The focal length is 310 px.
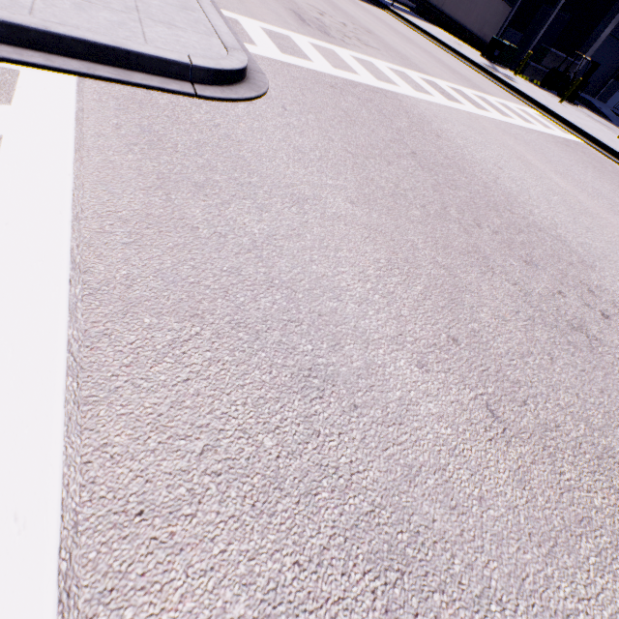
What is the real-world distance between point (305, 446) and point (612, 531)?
2.31 metres

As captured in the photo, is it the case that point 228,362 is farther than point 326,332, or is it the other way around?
point 326,332

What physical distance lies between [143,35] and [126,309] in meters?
4.76

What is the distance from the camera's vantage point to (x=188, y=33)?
5.11 meters

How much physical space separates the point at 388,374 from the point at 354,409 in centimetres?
45

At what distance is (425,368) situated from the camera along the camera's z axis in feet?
8.49

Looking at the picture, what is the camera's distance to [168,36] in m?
4.75

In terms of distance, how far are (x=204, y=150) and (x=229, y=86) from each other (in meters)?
2.00

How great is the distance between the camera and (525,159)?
8094 mm

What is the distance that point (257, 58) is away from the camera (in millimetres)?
6316

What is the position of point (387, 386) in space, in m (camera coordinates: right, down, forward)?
(0.59, 0.59, 2.36)

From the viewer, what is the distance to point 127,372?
184 cm

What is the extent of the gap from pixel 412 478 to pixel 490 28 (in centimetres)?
3951

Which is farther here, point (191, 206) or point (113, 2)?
point (113, 2)

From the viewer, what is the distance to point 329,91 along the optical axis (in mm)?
6445

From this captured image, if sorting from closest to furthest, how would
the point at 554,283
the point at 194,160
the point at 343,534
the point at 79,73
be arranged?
the point at 343,534
the point at 194,160
the point at 79,73
the point at 554,283

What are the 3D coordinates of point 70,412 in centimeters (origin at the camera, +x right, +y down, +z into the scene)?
(-126, 54, 163)

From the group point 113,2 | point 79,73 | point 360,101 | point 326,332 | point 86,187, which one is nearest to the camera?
point 326,332

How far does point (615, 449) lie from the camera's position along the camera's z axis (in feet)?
8.84

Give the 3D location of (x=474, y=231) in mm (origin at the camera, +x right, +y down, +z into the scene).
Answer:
(2389, -1128, 4484)

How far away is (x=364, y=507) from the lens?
1.79 metres

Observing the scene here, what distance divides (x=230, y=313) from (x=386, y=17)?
25.6 metres

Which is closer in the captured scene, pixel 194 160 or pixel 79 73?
pixel 194 160
